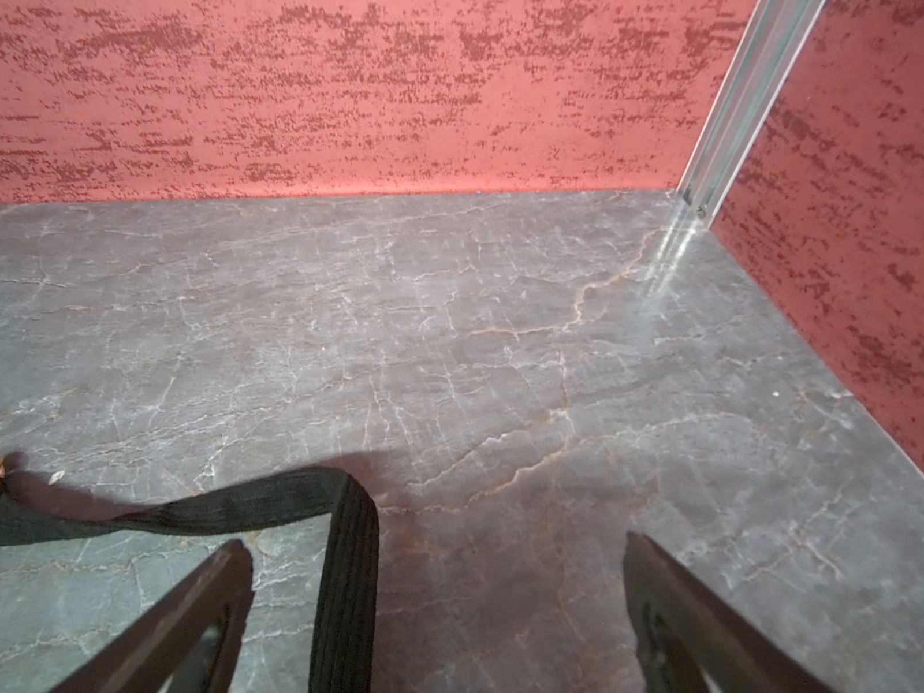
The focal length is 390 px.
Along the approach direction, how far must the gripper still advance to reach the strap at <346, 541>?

48 mm

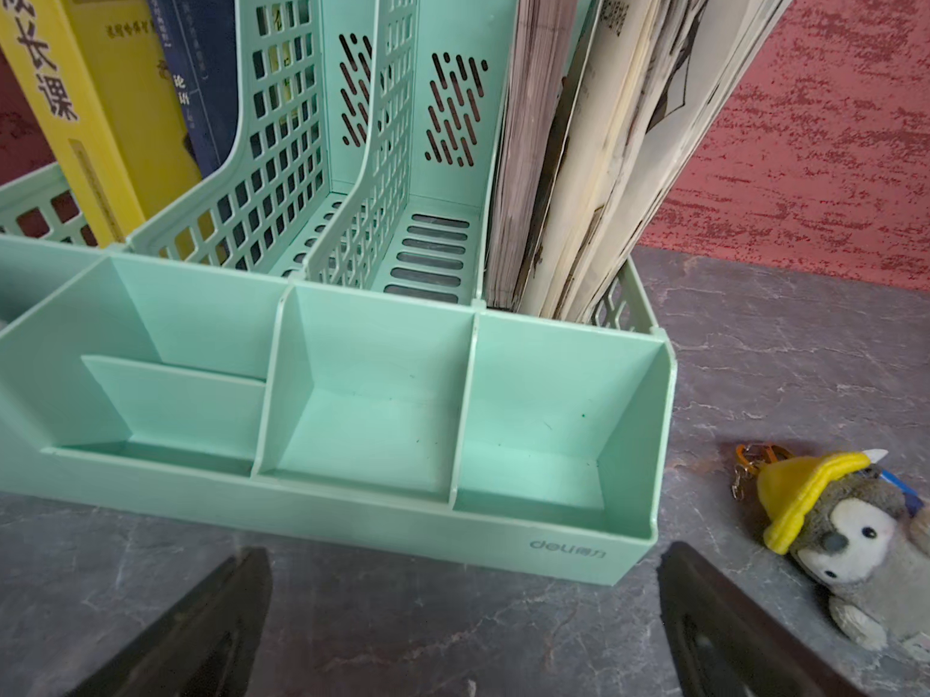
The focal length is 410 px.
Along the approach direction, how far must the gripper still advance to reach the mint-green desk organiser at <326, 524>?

59 mm

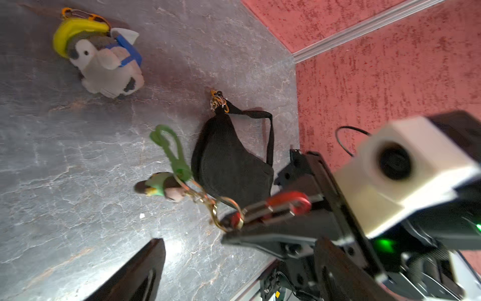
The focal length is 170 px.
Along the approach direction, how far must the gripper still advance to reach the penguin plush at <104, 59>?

146 mm

